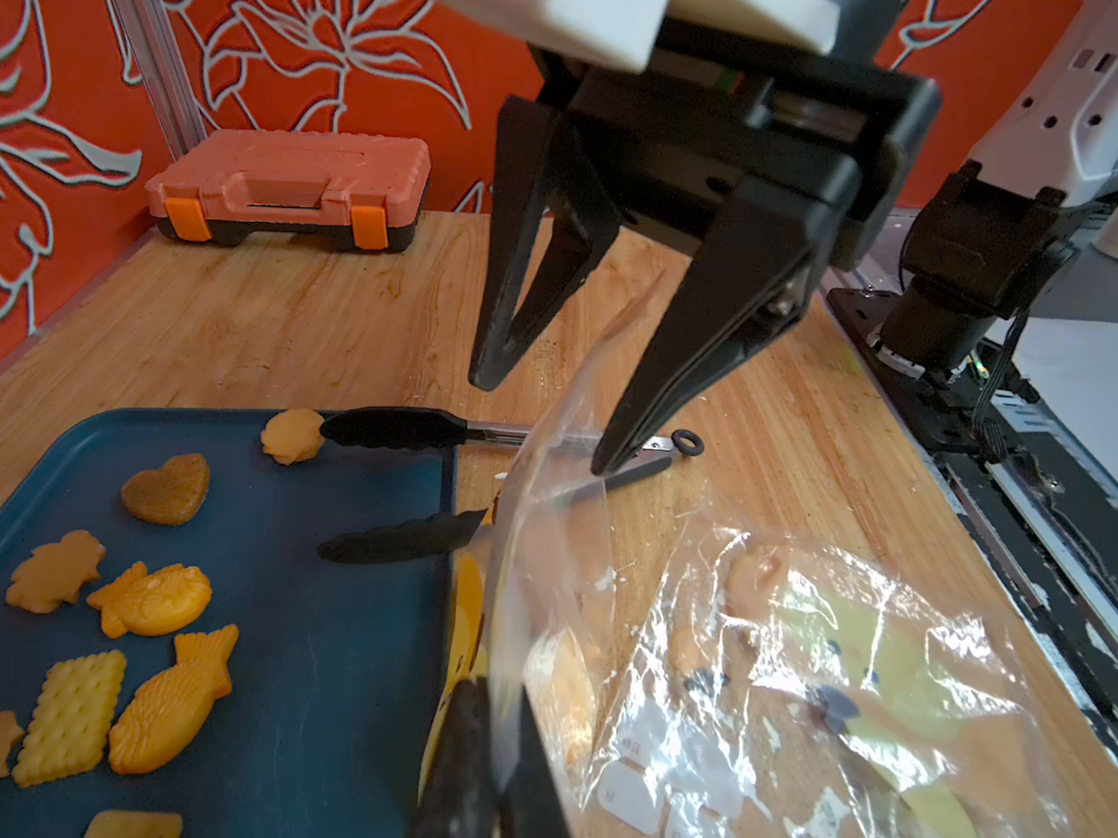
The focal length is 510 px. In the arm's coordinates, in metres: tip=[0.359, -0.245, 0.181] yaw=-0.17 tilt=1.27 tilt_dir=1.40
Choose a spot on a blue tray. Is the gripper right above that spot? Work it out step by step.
Blue tray: at (291, 785)
Where the gripper would land: (498, 704)
Offset right in the picture ≈ -0.092 m
Offset up in the picture ≈ 0.020 m, after correcting for the viewing angle (in raw pixels, the point is below the landing spot)
Picture right, in the arm's axes = (cos(yaw), sin(yaw)) = (cos(-0.17), sin(-0.17)) = (0.986, -0.169)
Picture up, in the arm's axes = (-sin(yaw), cos(yaw)) = (0.169, 0.986)
Move = offset right × picture right + offset up × picture up = -0.092 × (0.986, -0.169) + 0.020 × (0.169, 0.986) = (-0.087, 0.035) m
New position = tip + move = (0.359, -0.245) + (-0.087, 0.035) = (0.272, -0.210) m
Distance to move = √((-0.087)² + 0.035²) = 0.094 m
Lined up (within 0.02 m)? 0.094 ≥ 0.02, so no
